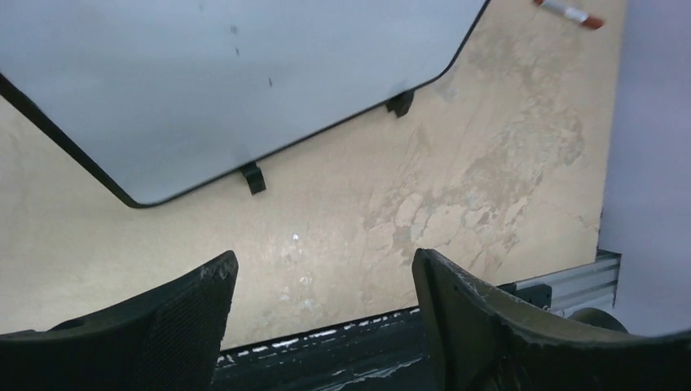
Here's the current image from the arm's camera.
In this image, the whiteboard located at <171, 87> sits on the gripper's left.
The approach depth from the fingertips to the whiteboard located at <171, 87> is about 7 centimeters.
